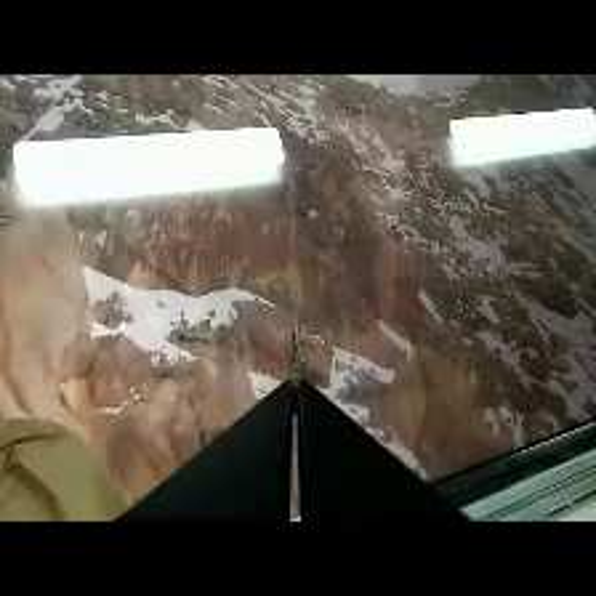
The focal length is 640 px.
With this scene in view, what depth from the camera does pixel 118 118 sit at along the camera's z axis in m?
0.456

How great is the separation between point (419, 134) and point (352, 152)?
0.074m

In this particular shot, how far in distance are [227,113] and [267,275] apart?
5.33 inches

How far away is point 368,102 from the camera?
54.4 centimetres

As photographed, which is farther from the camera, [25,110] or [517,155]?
[517,155]

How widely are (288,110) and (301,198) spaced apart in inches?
3.06

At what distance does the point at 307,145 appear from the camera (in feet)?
1.664

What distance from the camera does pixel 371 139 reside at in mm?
533

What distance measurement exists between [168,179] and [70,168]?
6.7 centimetres

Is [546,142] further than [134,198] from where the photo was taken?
Yes

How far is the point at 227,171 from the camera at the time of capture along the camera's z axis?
0.474 m

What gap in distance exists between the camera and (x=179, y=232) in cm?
44.3

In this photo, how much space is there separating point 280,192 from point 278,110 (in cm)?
7.4

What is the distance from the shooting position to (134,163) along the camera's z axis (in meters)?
0.447

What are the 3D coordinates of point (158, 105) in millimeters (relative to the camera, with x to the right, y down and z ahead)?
(-88, -150, 471)

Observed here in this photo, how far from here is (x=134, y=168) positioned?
1.463 ft

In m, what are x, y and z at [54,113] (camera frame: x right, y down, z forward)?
(-0.153, -0.134, 0.438)

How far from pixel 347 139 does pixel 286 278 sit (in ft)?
0.464

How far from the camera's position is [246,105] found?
0.499m

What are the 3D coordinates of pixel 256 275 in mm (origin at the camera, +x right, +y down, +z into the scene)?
(-15, -23, 453)

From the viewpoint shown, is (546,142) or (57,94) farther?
(546,142)
